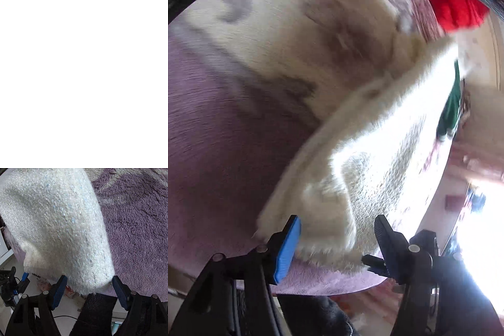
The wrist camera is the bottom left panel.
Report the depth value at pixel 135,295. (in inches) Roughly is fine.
2 inches.

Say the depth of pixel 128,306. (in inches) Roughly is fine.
2 inches.

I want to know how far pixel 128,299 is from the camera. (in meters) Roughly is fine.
0.06 meters.

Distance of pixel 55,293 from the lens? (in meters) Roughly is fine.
0.07 meters.

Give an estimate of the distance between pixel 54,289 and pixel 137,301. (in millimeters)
88 millimeters.

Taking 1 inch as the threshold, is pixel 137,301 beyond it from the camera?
Yep.

